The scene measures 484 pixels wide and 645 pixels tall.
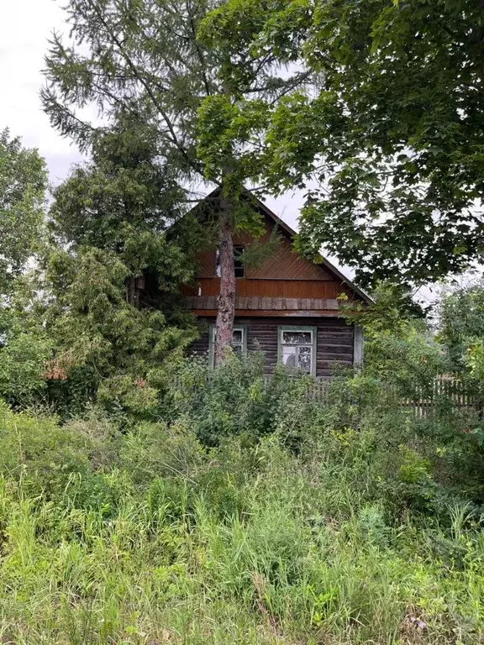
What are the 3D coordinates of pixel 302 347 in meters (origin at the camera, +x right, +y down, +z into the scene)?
(2.03, 0.83, 14.14)

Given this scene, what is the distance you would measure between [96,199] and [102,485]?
28.5ft

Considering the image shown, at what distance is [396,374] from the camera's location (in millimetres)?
5520

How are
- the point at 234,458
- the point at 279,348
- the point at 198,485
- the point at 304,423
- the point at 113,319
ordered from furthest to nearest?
1. the point at 279,348
2. the point at 113,319
3. the point at 304,423
4. the point at 234,458
5. the point at 198,485

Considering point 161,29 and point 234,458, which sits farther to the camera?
point 161,29

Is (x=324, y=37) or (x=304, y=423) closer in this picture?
(x=324, y=37)

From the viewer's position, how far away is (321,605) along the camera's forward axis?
270cm

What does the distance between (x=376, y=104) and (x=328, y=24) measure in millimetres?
1149

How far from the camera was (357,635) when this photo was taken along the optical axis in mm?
2604

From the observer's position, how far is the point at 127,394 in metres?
9.81

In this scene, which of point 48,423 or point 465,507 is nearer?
point 465,507

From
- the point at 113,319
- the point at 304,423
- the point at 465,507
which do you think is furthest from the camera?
the point at 113,319

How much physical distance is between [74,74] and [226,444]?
33.1ft

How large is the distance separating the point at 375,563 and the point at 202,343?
11.3 metres

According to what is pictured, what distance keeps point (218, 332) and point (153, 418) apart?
3.56 m

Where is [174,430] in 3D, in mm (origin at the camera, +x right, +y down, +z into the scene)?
(-1043, 1664, 6543)

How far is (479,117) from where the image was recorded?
4.98m

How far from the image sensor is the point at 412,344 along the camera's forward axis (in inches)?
223

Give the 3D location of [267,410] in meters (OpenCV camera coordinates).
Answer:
(0.47, 1.63, 7.86)

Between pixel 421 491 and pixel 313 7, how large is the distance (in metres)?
6.10

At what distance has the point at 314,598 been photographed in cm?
278

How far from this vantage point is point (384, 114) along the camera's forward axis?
17.6ft

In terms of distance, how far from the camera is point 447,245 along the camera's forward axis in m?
5.44
